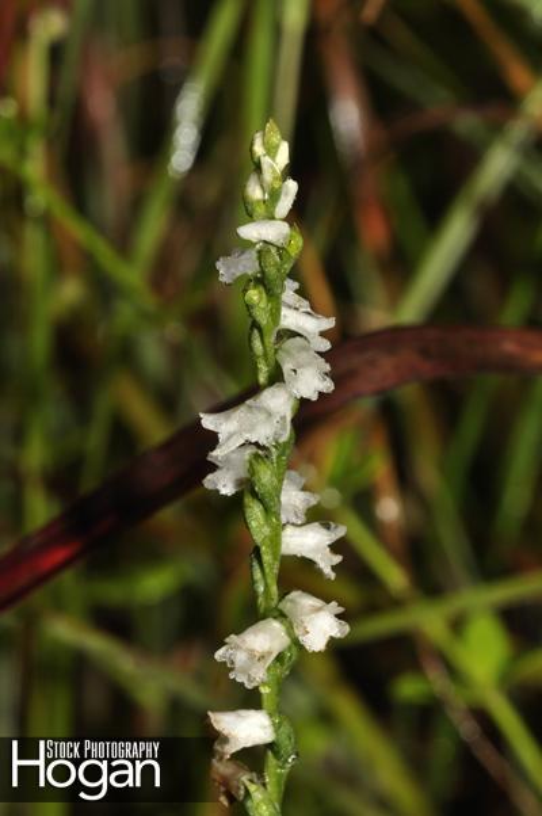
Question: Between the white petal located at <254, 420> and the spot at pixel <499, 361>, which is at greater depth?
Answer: spot at pixel <499, 361>

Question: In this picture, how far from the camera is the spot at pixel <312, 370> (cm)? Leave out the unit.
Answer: 18.1

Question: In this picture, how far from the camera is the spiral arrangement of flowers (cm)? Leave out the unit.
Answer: 18.5

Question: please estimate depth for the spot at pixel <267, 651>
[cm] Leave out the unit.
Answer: 18.4

